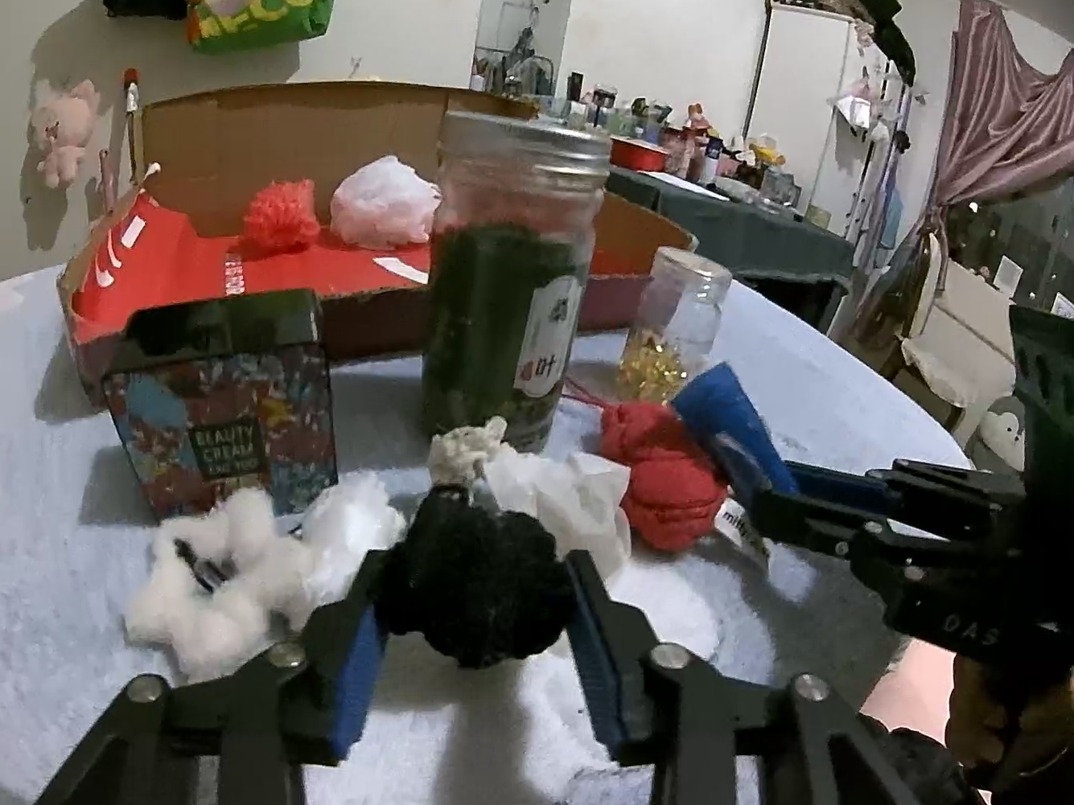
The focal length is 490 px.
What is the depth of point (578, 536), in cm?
14.1
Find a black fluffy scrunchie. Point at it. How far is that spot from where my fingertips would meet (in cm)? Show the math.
Where the fingertips would meet: at (475, 566), depth ≈ 13.1 cm
Black fluffy scrunchie: at (472, 578), depth ≈ 10.1 cm
Forward = object depth − fingertip depth = 10.1 − 13.1 = -3.0 cm
Right of the fingertips ≈ 0.0 cm
Down from the fingertips ≈ -0.5 cm
Total distance = √(forward² + right² + down²) = √((-3.0)² + 0.0² + (-0.5)²) = 3.0 cm
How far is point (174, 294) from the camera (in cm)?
26.2
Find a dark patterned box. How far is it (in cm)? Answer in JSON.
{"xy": [217, 393], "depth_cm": 12.4}
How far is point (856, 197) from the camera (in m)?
1.473
